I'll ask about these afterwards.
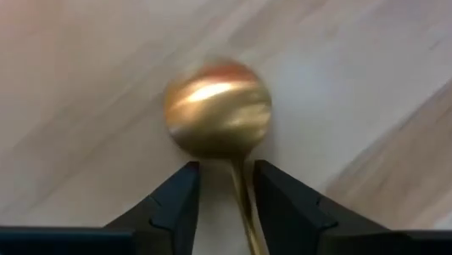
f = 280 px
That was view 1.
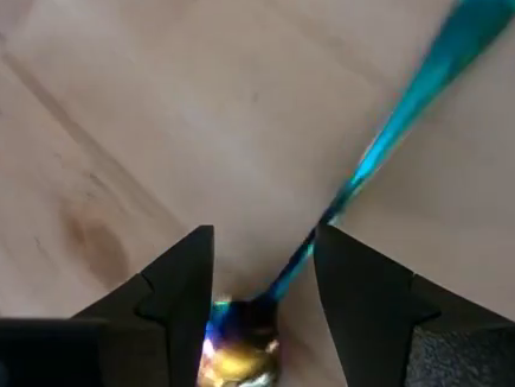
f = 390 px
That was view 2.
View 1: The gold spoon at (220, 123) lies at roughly 98 mm from the camera.
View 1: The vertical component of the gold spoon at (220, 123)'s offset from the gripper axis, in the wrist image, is 23 mm up.
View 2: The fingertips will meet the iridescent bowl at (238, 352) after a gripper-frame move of 9 mm left, 35 mm down and 4 mm back.
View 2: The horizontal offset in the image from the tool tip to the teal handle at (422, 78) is 46 mm right.
